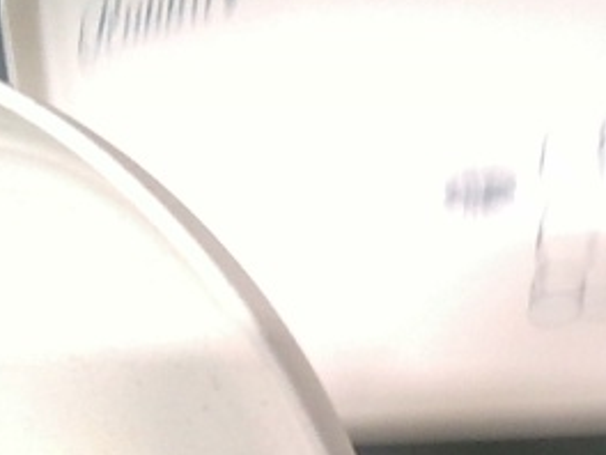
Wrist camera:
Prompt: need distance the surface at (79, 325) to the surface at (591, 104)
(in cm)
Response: 18.5

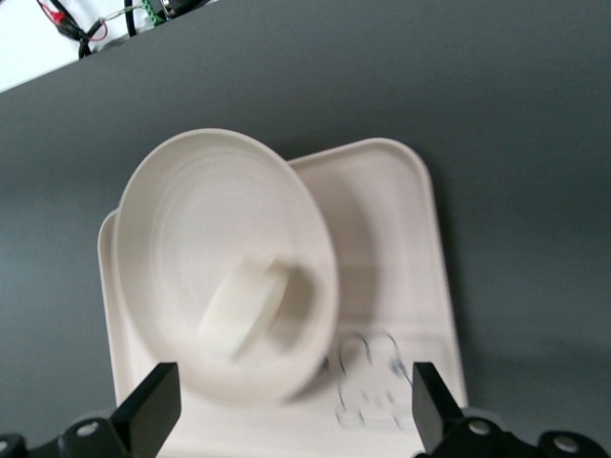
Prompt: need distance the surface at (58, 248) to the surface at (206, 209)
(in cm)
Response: 20.7

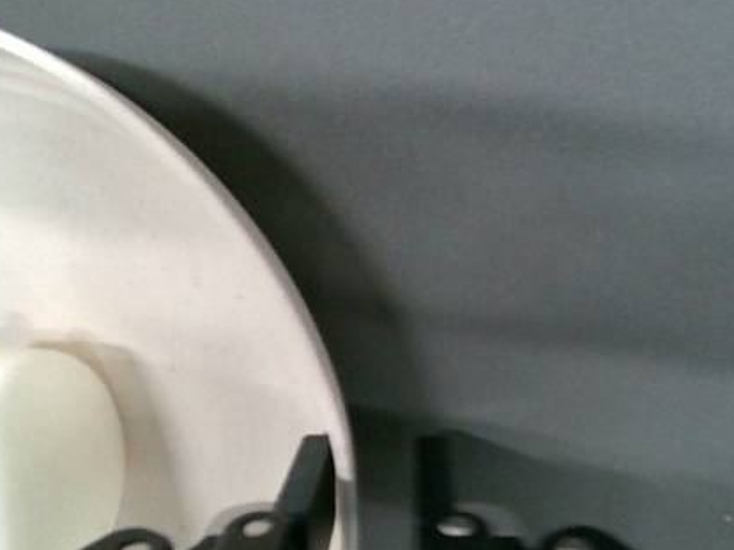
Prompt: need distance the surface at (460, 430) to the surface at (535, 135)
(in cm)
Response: 7.4

